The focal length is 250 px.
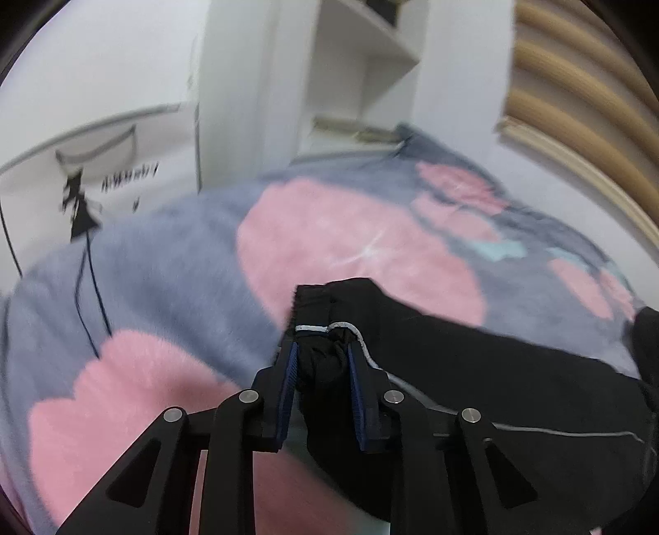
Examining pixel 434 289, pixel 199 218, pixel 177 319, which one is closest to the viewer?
pixel 177 319

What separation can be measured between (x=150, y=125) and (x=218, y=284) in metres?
0.293

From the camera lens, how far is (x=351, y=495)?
0.099 m

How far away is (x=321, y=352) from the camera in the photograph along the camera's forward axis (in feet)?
0.394

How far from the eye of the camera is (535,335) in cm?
21.9

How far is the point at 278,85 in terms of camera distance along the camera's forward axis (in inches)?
11.77

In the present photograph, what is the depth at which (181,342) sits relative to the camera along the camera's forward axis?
5.85 inches

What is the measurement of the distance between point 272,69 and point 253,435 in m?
0.421

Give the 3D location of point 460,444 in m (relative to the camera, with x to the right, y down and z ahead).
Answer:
(0.040, 0.049, 0.057)

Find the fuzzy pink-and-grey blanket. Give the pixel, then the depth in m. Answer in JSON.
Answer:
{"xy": [173, 280], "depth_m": 0.169}

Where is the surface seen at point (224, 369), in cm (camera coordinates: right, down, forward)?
(-6.4, 5.6, 14.6)

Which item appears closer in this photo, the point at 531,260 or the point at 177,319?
the point at 177,319

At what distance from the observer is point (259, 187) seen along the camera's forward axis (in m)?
0.307

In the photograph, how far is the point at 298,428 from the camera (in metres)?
0.123

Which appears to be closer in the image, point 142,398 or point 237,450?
point 237,450

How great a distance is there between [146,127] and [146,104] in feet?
0.350

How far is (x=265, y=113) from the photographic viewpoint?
32.3cm

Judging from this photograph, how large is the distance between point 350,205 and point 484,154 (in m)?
0.658
